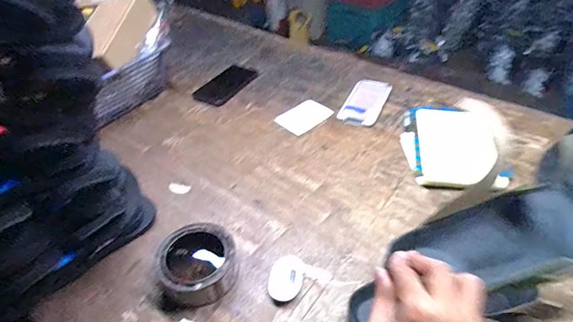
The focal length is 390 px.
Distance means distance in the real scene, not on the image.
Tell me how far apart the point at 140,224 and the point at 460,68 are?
1983 mm

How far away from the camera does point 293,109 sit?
85.2cm

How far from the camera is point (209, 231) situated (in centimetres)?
56.1

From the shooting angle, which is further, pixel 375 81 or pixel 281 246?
pixel 375 81

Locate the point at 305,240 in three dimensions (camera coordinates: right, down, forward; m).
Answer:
(0.029, 0.121, 0.590)

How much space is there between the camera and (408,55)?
6.725 feet

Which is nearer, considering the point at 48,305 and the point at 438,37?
the point at 48,305

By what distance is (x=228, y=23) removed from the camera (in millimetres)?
1181

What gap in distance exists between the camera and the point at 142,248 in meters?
0.590

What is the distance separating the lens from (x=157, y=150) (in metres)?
0.766

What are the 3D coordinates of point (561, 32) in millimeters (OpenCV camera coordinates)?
(1362, -634, 1887)

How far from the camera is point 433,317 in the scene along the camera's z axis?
28.6 centimetres

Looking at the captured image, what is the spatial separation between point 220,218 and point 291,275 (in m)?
0.159

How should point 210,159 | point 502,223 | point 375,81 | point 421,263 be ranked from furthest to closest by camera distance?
point 375,81, point 210,159, point 502,223, point 421,263

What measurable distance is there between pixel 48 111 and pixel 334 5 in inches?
83.66

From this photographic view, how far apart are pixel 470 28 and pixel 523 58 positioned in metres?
0.321

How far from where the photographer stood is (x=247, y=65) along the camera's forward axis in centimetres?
99.1

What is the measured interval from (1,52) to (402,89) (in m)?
0.737

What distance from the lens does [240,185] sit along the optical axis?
68.2 cm

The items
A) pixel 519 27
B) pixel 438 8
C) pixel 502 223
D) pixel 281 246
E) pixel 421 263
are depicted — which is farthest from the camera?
pixel 438 8

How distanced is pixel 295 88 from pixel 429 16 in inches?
66.45

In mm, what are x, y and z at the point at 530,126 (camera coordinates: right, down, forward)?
(485, -68, 762)

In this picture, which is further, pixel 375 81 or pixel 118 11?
pixel 375 81
